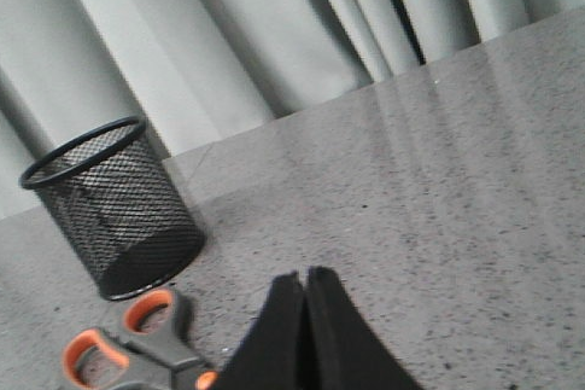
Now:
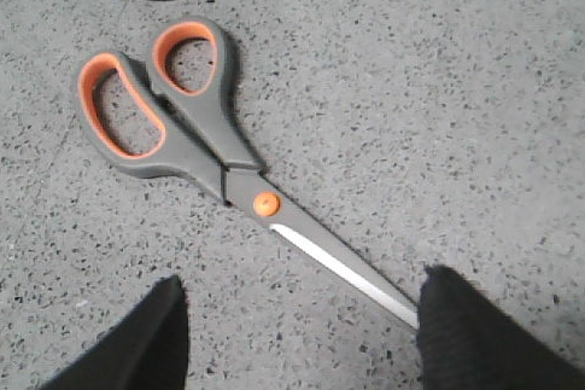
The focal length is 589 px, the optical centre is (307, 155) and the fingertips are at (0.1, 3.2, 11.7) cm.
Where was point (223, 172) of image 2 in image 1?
[172, 374]
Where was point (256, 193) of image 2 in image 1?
[198, 376]
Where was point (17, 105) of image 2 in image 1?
out of view
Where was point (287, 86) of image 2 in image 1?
[228, 311]
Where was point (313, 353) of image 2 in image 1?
out of view
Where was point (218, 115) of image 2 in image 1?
[170, 337]
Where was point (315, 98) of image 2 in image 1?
[249, 310]
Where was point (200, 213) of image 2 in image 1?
out of view
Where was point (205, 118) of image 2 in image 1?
[159, 343]
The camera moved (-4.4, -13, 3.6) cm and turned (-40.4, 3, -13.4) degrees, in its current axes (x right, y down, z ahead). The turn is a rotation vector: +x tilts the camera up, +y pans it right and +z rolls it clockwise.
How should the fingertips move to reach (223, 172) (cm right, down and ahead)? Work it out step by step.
Same point in image 1: (172, 374)
Lens distortion: small
Corrected for the turn = (172, 374) rotated by (40.4, -3, 13.4) degrees = (138, -99)
Shift in y = -99 − 172 = -271 px
Pixels from centre = -99 − 155 = -254 px
Depth = (focal length × move down − pixels from centre × move ahead) / shift = (589 × (-13) − (-254) × 3.6) / (-271) = (-7657 − (-914.4)) / (-271) = -6742.6 / (-271) = 24.9 cm
Right of the camera = (x − centre x) × depth / focal length = (223 − 307) × 24.9 / 589 = -3.6 cm
Down from the camera = (y − centre y) × depth / focal length = (172 − 155) × 24.9 / 589 = 0.7 cm
Offset = (right, down, depth) − fingertips = (-3.6, 0.7, 24.9) − (0.1, 3.2, 11.7) = (-3.7, -2.5, 13.2) cm
If I closed now, would that point be between the fingertips? no
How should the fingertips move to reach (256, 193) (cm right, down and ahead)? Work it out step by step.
Same point in image 1: (198, 376)
Lens distortion: small
Corrected for the turn = (198, 376) rotated by (40.4, -3, 13.4) degrees = (165, -91)
Shift in y = -91 − 193 = -284 px
Pixels from centre = -91 − 155 = -246 px
Depth = (focal length × move down − pixels from centre × move ahead) / shift = (589 × (-13) − (-246) × 3.6) / (-284) = (-7657 − (-885.6)) / (-284) = -6771.4 / (-284) = 23.8 cm
Right of the camera = (x − centre x) × depth / focal length = (256 − 307) × 23.8 / 589 = -2.1 cm
Down from the camera = (y − centre y) × depth / focal length = (193 − 155) × 23.8 / 589 = 1.5 cm
Offset = (right, down, depth) − fingertips = (-2.1, 1.5, 23.8) − (0.1, 3.2, 11.7) = (-2.2, -1.7, 12.1) cm
If I closed now, would that point be between the fingertips? no
